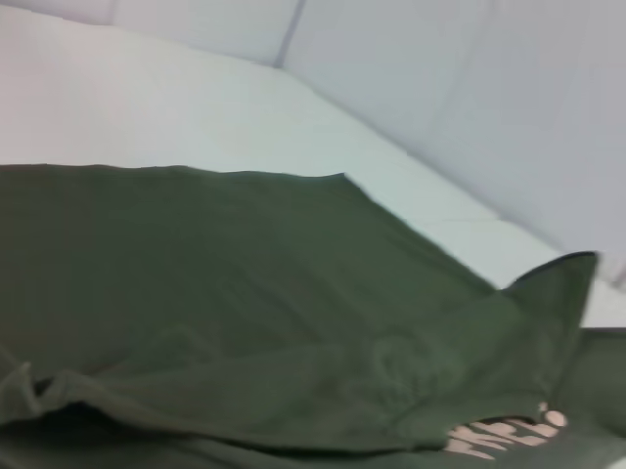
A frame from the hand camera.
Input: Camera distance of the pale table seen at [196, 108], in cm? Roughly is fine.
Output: about 76 centimetres
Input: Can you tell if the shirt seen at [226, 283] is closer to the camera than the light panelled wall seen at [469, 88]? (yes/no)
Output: yes
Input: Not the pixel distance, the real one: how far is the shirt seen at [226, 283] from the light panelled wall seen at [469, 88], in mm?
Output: about 689 millimetres
